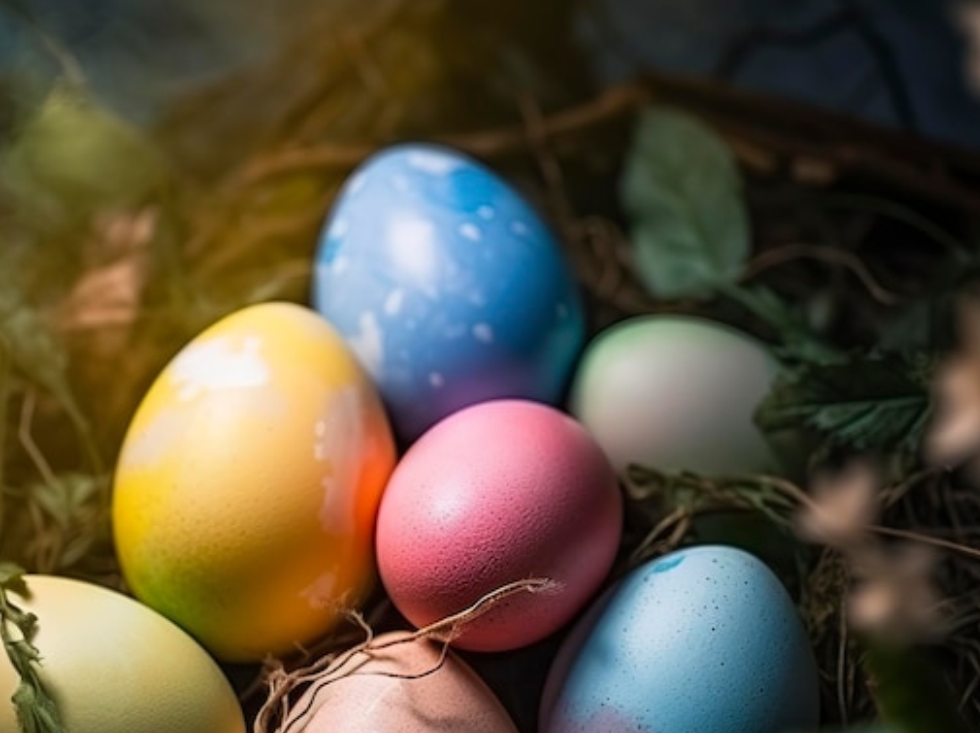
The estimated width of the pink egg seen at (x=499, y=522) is 3.7 centimeters.
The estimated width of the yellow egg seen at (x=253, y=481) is 4.2 centimeters.
